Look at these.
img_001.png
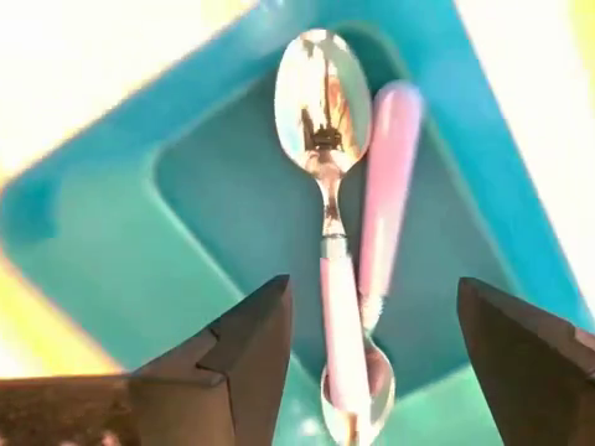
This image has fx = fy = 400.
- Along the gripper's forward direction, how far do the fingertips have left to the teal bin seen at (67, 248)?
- 6.4 centimeters
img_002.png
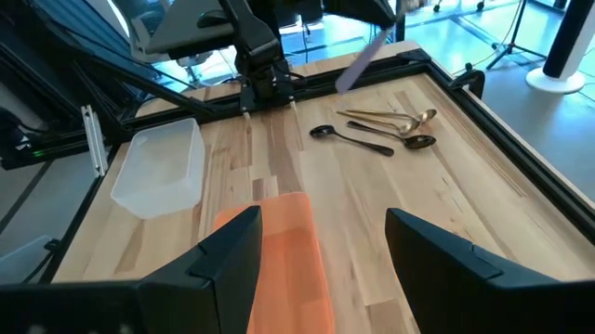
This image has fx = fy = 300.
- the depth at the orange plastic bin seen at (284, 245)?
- 42.2 centimeters
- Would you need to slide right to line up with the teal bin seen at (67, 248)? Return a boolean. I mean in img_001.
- false
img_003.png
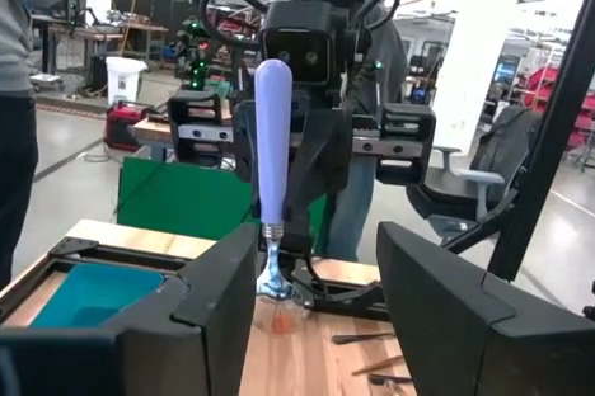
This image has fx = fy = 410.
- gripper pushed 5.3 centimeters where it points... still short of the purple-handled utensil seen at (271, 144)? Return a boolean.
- true
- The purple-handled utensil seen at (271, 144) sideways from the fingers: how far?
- left 1.7 centimeters
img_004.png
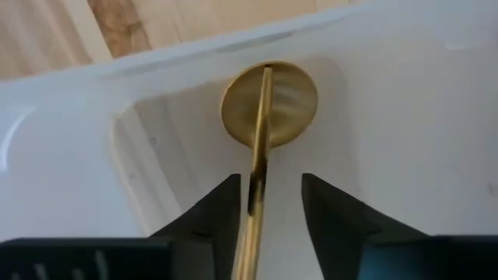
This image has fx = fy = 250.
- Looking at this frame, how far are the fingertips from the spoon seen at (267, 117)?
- 3.1 centimeters
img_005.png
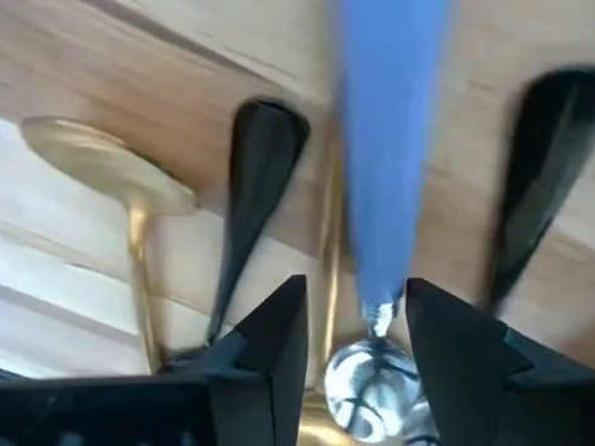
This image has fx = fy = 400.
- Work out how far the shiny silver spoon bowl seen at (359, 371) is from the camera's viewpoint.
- 12.9 centimeters
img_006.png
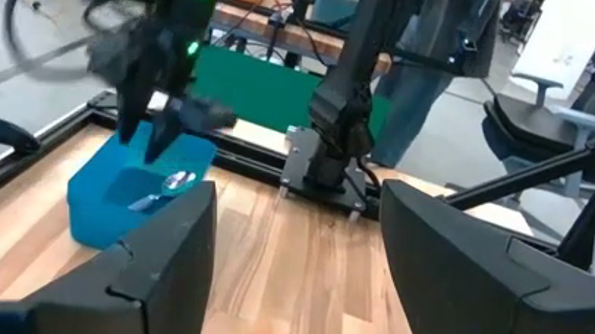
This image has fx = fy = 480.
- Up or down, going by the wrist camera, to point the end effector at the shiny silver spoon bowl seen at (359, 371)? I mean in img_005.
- down
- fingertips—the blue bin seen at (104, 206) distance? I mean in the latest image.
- 38.0 centimeters
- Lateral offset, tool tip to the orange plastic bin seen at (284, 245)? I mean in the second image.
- left 3.8 centimeters
